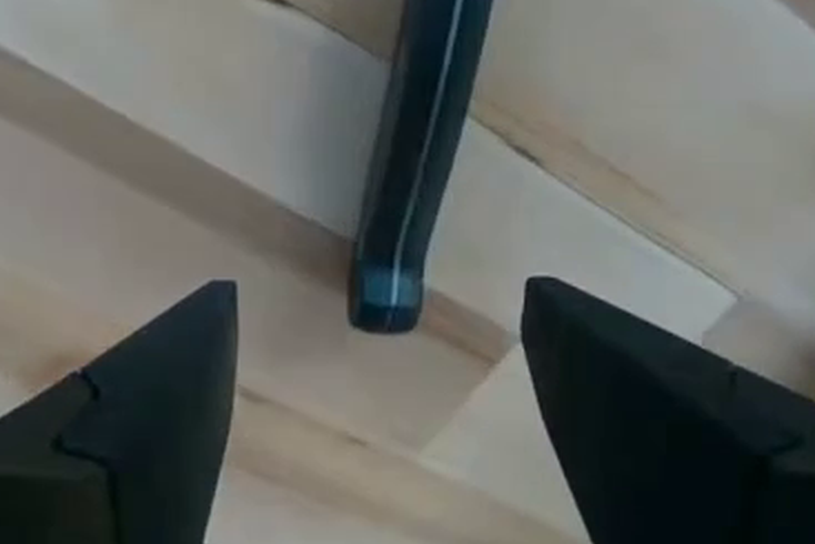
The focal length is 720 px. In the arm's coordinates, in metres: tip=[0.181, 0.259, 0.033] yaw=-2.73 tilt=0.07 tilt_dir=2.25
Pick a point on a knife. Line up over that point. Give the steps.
Knife: at (434, 69)
Going straight down, the gripper lands at: (380, 214)
Offset right in the picture ~ 0.008 m
Offset up in the picture ~ 0.027 m
Picture right, in the arm's axes = (cos(yaw), sin(yaw)) = (cos(-2.73), sin(-2.73)) = (-0.916, -0.400)
Picture up, in the arm's axes = (-sin(yaw), cos(yaw)) = (0.400, -0.916)
Move = offset right * picture right + offset up * picture up = 0.008 * (-0.916, -0.400) + 0.027 * (0.400, -0.916) = (0.003, -0.028) m
Goal = tip + move = (0.181, 0.259) + (0.003, -0.028) = (0.184, 0.231) m
Distance to move = sqrt(0.003**2 + (-0.028)**2) = 0.028 m
Already lined up (within 0.02 m)? 0.028 >= 0.02, so no
